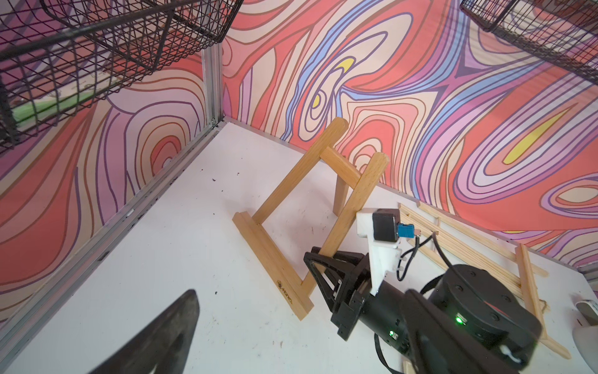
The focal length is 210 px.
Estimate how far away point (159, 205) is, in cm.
40.2
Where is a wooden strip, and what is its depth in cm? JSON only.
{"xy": [335, 130], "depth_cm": 30.0}
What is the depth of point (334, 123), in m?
0.30
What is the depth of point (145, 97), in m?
0.38
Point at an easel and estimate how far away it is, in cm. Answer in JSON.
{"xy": [296, 289], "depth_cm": 33.2}
